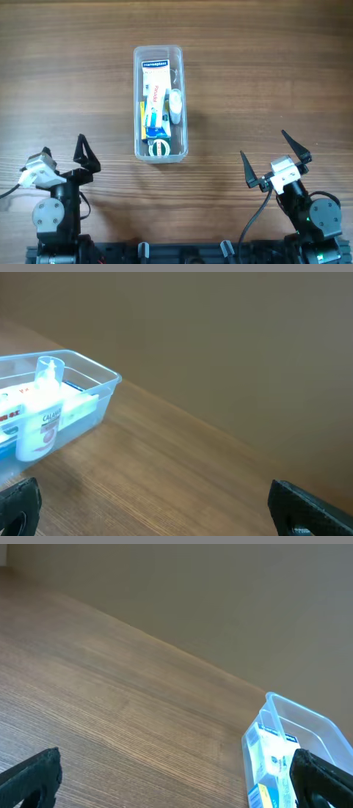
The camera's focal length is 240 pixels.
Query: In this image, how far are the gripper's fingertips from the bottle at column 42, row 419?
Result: The distance from the fingertips to the bottle at column 42, row 419 is 233 mm.
